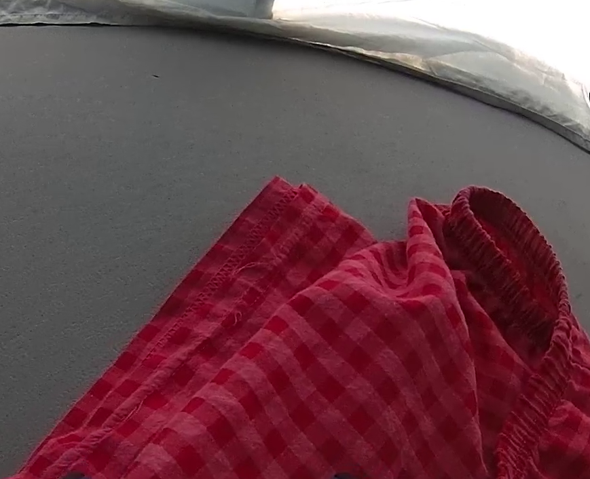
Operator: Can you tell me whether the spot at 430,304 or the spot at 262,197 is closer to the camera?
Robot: The spot at 430,304.
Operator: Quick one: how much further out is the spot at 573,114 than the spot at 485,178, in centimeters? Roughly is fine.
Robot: 12 cm.
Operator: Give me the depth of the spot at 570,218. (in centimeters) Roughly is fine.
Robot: 38 cm.
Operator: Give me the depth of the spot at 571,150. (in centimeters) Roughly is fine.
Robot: 47 cm.
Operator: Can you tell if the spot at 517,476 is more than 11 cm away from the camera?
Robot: Yes.
